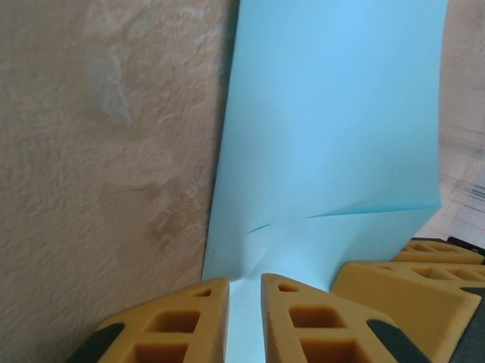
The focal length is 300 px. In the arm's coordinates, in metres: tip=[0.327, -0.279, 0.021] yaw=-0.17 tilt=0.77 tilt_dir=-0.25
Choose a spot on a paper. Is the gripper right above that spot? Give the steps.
Paper: at (327, 179)
Going straight down, the gripper lands at: (235, 282)
Gap right in the picture: about 0.045 m
Gap up in the picture: about 0.022 m
Picture right, in the arm's axes = (cos(yaw), sin(yaw)) = (cos(-0.17), sin(-0.17)) = (0.986, -0.169)
Picture up, in the arm's axes = (-sin(yaw), cos(yaw)) = (0.169, 0.986)
Move = gap right * picture right + gap up * picture up = 0.045 * (0.986, -0.169) + 0.022 * (0.169, 0.986) = (0.048, 0.014) m
Goal = tip + move = (0.327, -0.279) + (0.048, 0.014) = (0.375, -0.265) m
Distance to move = sqrt(0.048^2 + 0.014^2) = 0.050 m
Lined up (within 0.02 m)? 0.050 >= 0.02, so no
